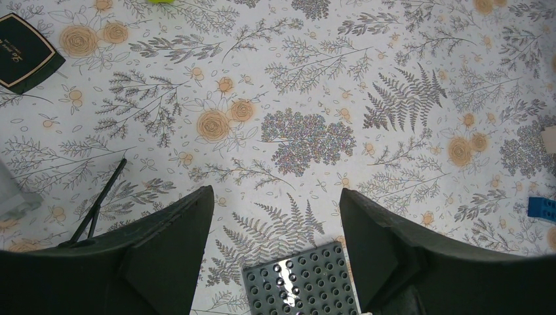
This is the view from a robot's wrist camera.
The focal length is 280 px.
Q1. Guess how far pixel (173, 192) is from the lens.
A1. 13.0 inches from the camera.

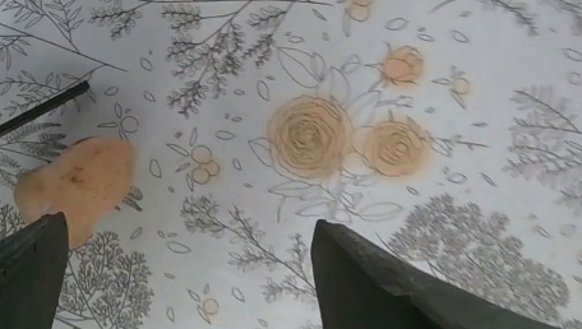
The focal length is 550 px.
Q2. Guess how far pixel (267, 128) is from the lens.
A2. 10.3 inches from the camera.

